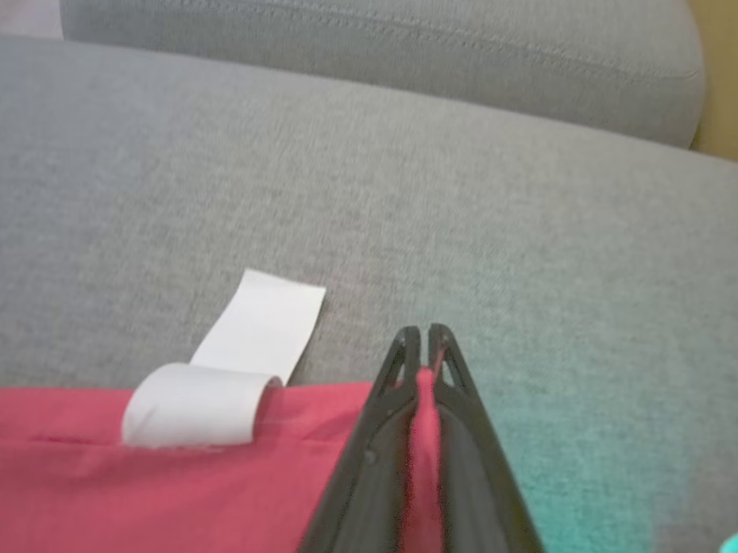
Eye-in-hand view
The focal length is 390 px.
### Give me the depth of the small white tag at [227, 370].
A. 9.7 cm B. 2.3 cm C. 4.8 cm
A

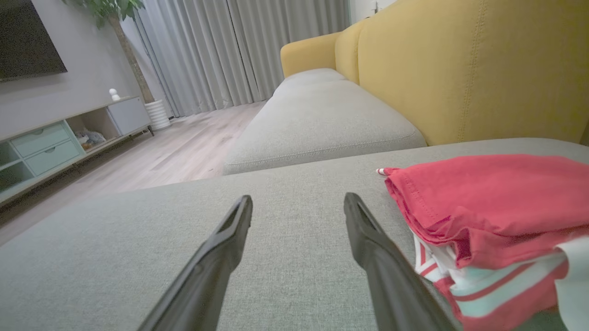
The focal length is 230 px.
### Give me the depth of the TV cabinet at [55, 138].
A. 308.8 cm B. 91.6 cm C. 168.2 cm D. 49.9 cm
C

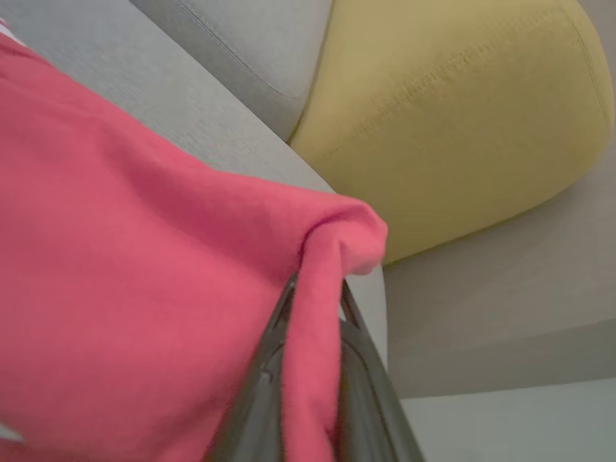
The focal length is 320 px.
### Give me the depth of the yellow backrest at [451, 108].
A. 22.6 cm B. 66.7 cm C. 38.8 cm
C

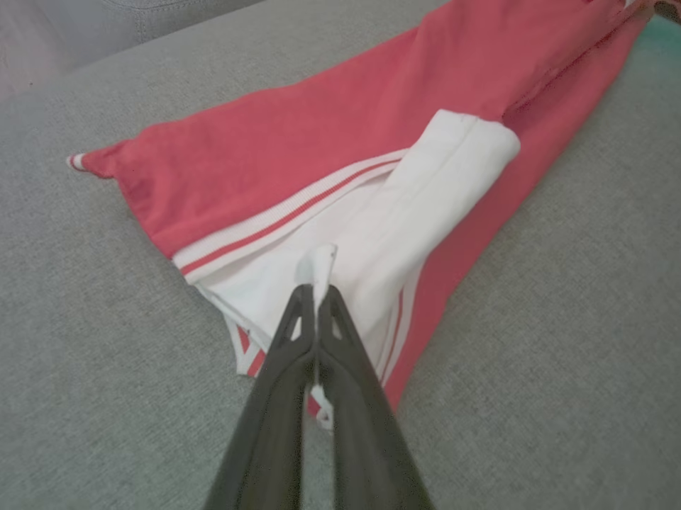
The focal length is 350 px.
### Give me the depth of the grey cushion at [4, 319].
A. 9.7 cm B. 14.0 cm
B

